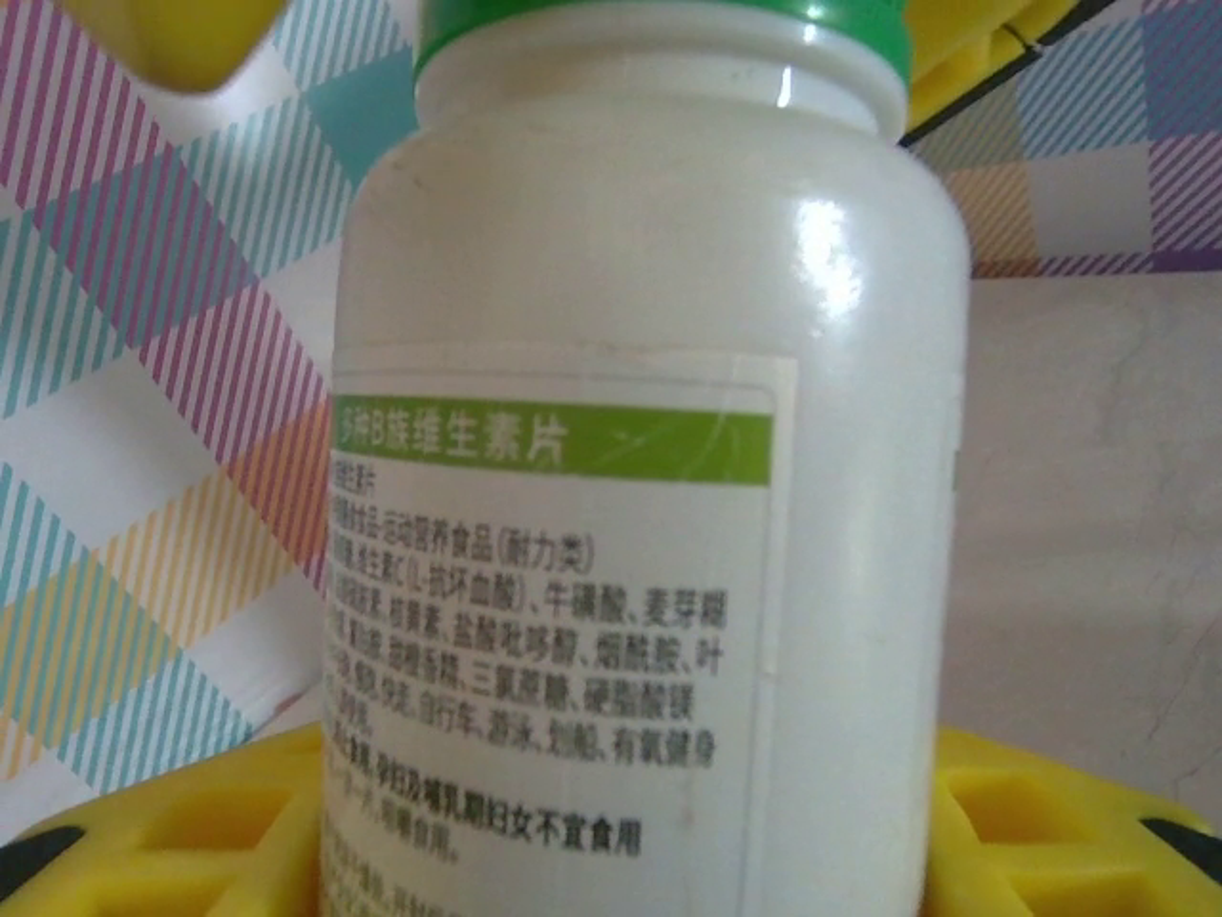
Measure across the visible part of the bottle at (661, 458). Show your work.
Physical size ~ 4.3 cm
Edge pixels: (333, 452), (953, 464)
Apparent size = sqrt((953 - 333)**2 + (464 - 452)**2) = 620 px
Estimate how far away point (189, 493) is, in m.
0.480
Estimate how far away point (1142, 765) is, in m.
0.274
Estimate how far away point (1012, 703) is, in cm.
31.4
